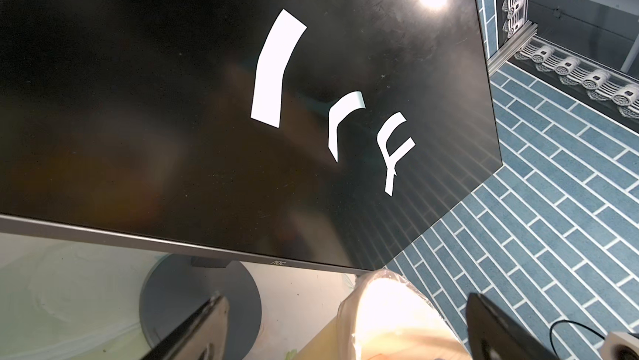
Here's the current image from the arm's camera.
Prompt: Left of the end effector or right of it, where's the black monitor?
Response: Left.

Prompt: gripper pushed 60 millimeters where it points... still short of the black monitor?
Response: Yep.

